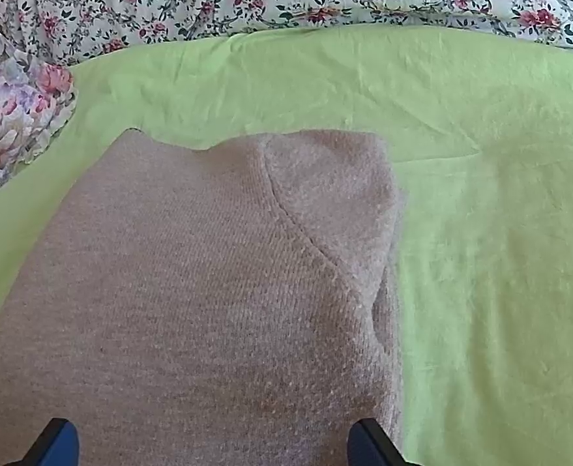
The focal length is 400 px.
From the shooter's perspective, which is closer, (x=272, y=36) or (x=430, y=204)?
(x=430, y=204)

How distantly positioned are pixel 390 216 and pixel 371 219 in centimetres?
1.4

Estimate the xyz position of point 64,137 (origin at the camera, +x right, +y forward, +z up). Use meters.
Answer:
(-0.314, 0.522, 0.157)

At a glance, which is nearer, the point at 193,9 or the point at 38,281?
the point at 38,281

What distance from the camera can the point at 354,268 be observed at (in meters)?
0.192

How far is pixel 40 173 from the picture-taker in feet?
1.551

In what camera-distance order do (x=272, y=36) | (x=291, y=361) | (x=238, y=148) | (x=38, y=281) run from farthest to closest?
(x=272, y=36), (x=238, y=148), (x=38, y=281), (x=291, y=361)

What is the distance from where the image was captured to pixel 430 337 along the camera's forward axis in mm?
207

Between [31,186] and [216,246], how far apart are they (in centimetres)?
38.8

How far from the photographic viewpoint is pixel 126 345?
171 millimetres

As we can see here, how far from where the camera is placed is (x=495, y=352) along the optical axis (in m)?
0.193

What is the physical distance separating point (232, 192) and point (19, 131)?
0.489 meters

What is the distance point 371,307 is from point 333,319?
22 mm

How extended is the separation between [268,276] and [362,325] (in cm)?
5.0

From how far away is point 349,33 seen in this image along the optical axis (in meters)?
0.464

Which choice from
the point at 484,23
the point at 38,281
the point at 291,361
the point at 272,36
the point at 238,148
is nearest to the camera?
the point at 291,361

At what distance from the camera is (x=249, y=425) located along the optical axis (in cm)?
14.2

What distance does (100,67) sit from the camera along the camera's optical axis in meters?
0.542

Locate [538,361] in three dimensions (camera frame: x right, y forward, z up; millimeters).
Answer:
(140, 181, -59)

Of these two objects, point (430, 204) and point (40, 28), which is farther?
point (40, 28)

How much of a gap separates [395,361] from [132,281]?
0.439 ft

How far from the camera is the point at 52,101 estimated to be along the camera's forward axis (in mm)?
552

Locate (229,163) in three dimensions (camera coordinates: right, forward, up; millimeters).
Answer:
(-35, 255, 45)
